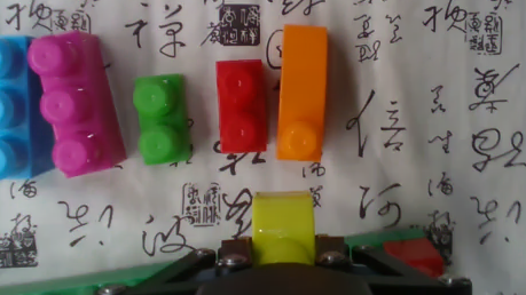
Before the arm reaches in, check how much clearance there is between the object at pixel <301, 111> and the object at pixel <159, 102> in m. 0.065m.
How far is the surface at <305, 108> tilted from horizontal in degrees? 13 degrees.
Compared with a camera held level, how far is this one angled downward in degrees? 83 degrees.
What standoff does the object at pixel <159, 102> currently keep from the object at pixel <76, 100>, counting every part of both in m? 0.017m.
